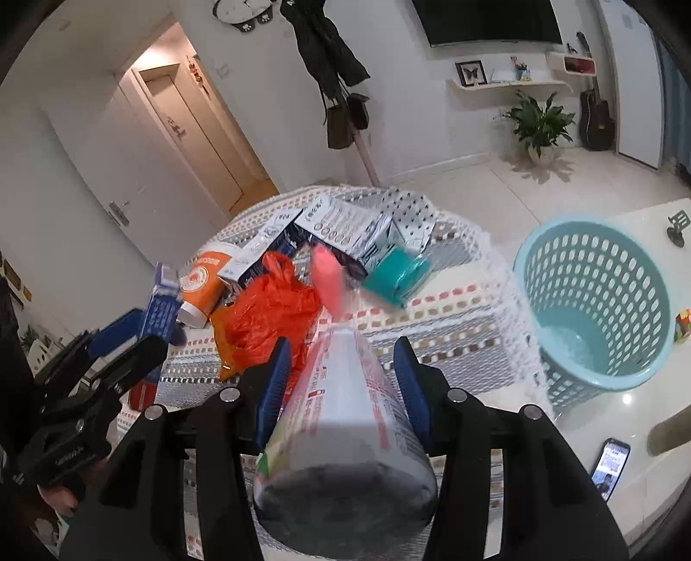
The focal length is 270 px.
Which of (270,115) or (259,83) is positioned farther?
(270,115)

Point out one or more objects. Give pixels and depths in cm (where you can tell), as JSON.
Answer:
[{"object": "tube", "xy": [346, 414], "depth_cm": 6.9}, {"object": "phone", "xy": [610, 468]}, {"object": "basket", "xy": [605, 302]}]

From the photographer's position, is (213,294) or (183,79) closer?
(213,294)

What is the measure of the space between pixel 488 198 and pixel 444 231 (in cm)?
136.4

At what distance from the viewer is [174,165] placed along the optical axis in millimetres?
1759

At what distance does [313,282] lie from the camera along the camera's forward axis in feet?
0.816

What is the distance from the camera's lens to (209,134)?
258.7 centimetres

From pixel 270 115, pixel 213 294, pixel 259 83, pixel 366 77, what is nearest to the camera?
pixel 213 294

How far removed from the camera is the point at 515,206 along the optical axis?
1.213 metres

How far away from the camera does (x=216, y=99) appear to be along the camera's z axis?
2.319m

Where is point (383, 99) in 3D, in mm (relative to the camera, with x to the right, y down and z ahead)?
(242, -1131, 1370)

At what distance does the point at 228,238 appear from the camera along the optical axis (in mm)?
449

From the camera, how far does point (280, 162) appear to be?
5.582 ft

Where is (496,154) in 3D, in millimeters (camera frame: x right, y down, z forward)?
(1099, -911, 1539)

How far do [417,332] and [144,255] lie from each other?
175.9 centimetres

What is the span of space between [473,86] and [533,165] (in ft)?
2.225

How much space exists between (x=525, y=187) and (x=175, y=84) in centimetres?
365.5

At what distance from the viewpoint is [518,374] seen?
0.513ft
